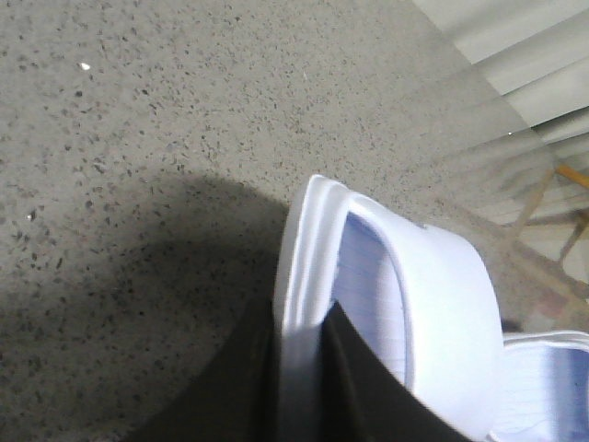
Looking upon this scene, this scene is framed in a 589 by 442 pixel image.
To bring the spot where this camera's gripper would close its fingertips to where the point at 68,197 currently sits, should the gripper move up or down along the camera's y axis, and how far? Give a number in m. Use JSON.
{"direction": "up", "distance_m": 0.035}

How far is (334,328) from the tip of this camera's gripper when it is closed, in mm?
23

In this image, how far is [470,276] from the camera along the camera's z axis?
0.543ft

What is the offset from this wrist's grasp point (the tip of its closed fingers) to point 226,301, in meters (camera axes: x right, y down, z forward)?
(-0.029, 0.009, 0.079)

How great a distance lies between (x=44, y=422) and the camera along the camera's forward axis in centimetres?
13.3

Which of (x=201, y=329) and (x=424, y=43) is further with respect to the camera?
(x=424, y=43)

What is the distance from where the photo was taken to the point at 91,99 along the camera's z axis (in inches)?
6.78

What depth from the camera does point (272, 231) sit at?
229 millimetres

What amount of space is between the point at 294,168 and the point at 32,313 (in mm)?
153

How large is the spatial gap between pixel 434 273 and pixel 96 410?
117 mm

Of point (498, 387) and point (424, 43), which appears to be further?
point (424, 43)

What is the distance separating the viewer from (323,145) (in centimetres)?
28.9

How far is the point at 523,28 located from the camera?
1.897ft

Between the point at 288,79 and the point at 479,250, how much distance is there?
0.973 feet

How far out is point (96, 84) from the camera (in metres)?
0.175

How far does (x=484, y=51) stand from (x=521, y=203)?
0.716 feet

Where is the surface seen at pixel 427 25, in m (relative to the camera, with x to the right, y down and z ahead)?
(0.153, -0.205, 0.528)

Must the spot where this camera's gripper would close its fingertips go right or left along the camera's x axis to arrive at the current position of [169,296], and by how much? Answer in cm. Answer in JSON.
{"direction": "left", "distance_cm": 4.8}

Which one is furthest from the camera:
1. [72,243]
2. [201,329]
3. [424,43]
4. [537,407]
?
[424,43]

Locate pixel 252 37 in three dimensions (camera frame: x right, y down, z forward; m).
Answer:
(-0.024, -0.095, 0.261)

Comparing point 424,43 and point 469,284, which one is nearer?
point 469,284

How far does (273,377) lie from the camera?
93 millimetres

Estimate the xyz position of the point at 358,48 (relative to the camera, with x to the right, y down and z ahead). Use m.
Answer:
(0.051, -0.124, 0.367)

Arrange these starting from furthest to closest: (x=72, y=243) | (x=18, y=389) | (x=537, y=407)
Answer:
1. (x=537, y=407)
2. (x=72, y=243)
3. (x=18, y=389)

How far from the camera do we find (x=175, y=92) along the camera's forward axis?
0.673 ft

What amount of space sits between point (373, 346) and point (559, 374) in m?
0.259

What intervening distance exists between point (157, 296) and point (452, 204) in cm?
33.8
